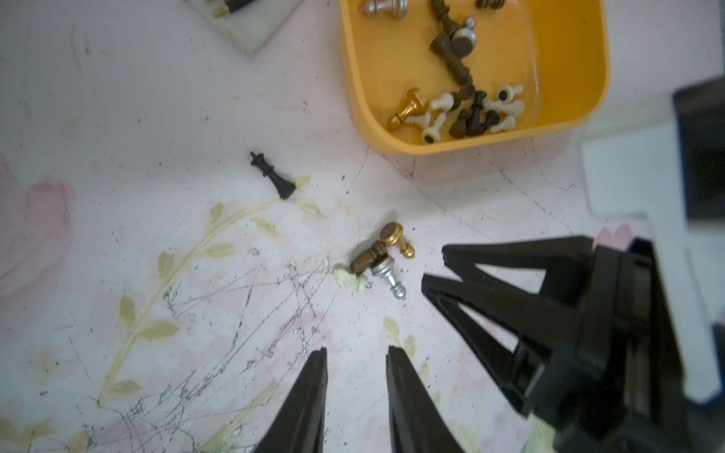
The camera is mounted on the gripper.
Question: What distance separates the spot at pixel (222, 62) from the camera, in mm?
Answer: Roughly 221 millimeters from the viewpoint.

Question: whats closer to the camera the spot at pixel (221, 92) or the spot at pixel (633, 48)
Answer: The spot at pixel (221, 92) is closer.

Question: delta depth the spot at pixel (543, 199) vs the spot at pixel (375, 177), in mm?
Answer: 45 millimeters.

